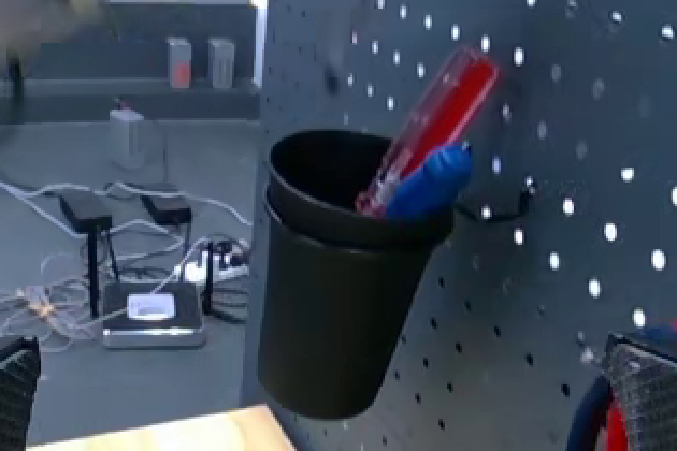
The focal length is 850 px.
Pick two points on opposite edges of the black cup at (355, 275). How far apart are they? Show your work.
Real size ≈ 12.1 cm
Edge pixels: (349, 415), (363, 134)
Size in pixels = √((363 − 349)² + (415 − 134)²) = 281 px
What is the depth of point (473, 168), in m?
0.360
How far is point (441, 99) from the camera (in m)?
0.329
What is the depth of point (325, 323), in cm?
33.8
